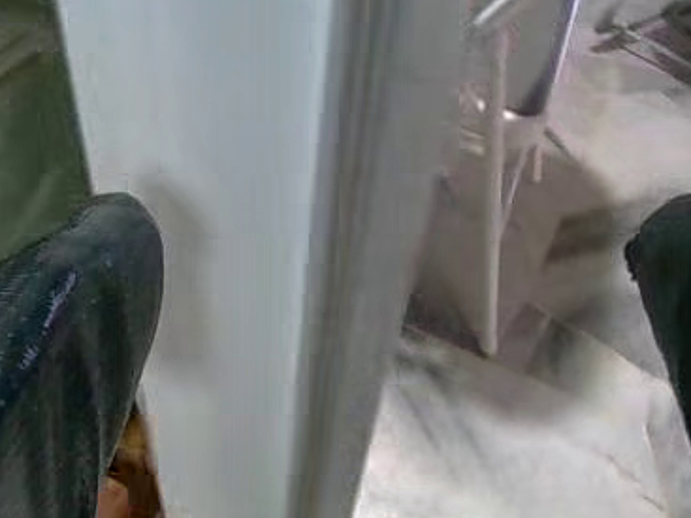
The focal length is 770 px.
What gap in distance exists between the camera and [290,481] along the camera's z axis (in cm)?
53.9

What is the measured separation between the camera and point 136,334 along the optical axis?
9.1 centimetres

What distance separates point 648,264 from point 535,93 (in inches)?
33.10

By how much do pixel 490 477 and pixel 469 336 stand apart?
0.22 meters

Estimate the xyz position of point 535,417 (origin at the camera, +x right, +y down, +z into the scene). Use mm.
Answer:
(260, 214, 1071)

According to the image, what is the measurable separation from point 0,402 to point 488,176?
866 millimetres

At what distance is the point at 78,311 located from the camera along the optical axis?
0.242 ft

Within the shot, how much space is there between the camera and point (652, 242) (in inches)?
3.96

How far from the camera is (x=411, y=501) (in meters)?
0.98

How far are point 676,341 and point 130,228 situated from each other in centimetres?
6.7

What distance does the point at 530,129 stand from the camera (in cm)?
88.0

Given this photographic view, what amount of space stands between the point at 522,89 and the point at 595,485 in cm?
51.9

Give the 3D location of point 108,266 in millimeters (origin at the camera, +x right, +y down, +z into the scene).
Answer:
(-25, 1, 82)

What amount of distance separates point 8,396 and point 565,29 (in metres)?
1.03

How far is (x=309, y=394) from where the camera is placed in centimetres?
43.6

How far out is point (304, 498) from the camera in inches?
21.30

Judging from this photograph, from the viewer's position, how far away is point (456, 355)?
1.12 meters

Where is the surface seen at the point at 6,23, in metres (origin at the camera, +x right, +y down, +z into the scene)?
(-0.328, -0.227, 0.717)
